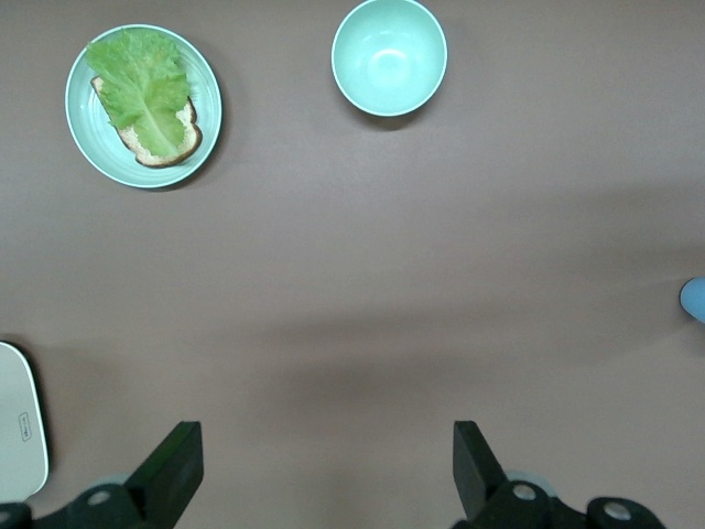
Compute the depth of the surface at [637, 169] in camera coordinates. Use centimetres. Depth: 55.4 centimetres.
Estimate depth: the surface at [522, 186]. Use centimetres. Close to 56.0 centimetres.
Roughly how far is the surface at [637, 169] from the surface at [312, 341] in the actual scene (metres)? About 0.488 metres, straight-line.
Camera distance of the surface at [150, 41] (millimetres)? Looks like 522 millimetres.
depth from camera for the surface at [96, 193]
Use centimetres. The depth is 57.5 centimetres.
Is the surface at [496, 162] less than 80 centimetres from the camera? Yes
